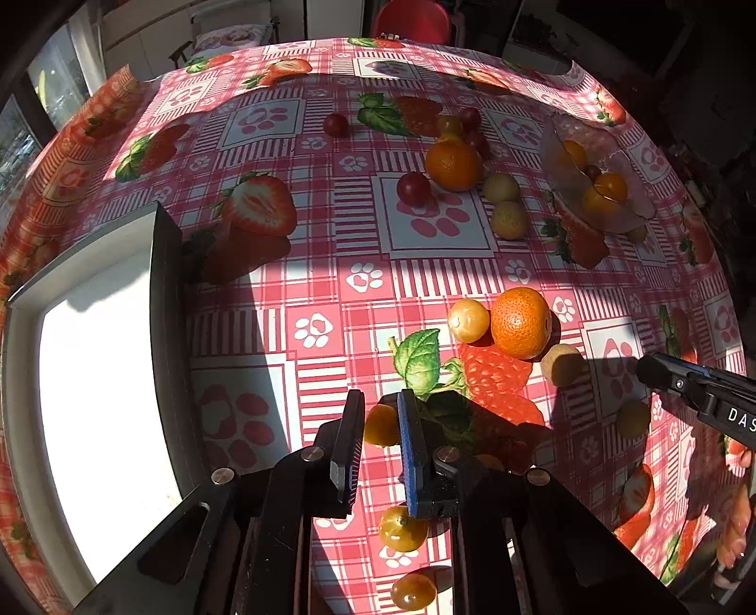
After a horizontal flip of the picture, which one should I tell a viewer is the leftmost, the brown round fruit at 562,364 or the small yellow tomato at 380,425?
the brown round fruit

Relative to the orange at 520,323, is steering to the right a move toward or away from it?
toward

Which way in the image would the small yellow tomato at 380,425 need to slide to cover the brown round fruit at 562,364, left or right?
right

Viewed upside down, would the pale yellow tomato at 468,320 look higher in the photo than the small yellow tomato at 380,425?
no

